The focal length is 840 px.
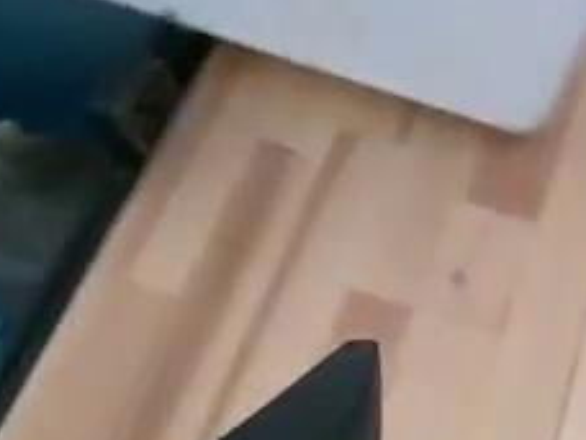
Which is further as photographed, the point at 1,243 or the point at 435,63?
the point at 1,243

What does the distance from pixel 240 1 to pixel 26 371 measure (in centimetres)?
23.3

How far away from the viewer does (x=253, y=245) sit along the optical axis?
0.489 metres

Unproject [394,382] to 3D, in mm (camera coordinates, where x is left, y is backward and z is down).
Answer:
(-55, -441, 87)

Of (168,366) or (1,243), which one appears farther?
(1,243)

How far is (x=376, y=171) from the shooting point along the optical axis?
50.4 cm

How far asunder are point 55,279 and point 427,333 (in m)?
0.210

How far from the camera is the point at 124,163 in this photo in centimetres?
51.3

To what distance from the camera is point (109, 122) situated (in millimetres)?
484

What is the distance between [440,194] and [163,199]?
16.4 centimetres

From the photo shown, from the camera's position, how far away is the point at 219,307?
0.473 meters

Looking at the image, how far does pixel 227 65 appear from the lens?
55.2 centimetres

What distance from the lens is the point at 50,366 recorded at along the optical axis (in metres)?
0.466

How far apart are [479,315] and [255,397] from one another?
0.129m

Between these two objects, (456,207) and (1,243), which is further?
(1,243)

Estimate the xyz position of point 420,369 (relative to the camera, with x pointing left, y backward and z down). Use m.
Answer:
(-0.069, -0.443, 0.080)

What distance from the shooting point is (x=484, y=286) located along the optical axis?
461 mm

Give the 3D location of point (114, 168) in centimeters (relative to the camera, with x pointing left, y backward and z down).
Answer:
(10.3, -52.0, -3.0)

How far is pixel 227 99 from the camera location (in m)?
0.540

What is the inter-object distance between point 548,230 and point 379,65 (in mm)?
138

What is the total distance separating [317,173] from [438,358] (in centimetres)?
13.6
